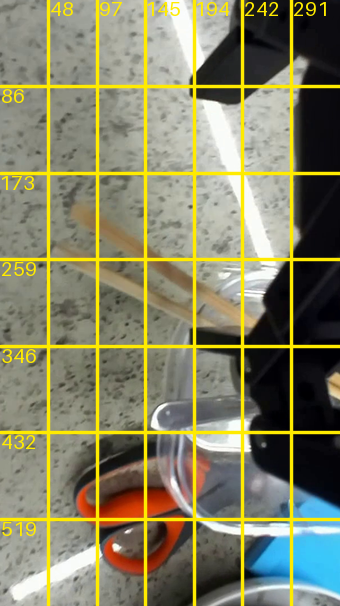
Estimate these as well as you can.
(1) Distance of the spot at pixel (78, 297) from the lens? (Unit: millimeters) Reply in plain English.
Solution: The spot at pixel (78, 297) lies at roughly 234 mm from the camera.
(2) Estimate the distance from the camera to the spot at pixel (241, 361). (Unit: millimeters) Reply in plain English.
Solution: Seen from the camera, the spot at pixel (241, 361) lies at a depth of 120 mm.
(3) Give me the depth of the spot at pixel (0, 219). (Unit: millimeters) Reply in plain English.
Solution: The range from the camera to the spot at pixel (0, 219) is 220 mm.
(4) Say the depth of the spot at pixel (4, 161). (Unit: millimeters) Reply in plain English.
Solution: The spot at pixel (4, 161) lies at roughly 216 mm from the camera.
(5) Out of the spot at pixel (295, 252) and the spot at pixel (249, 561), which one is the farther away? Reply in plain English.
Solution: Out of the spot at pixel (295, 252) and the spot at pixel (249, 561), the one further from the camera is the spot at pixel (249, 561).
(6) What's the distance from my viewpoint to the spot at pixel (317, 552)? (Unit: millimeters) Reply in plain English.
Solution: From the lens, the spot at pixel (317, 552) is about 275 mm away.
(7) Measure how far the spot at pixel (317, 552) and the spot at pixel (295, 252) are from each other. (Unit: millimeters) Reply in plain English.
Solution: distance from the spot at pixel (317, 552) to the spot at pixel (295, 252) is roughly 263 mm
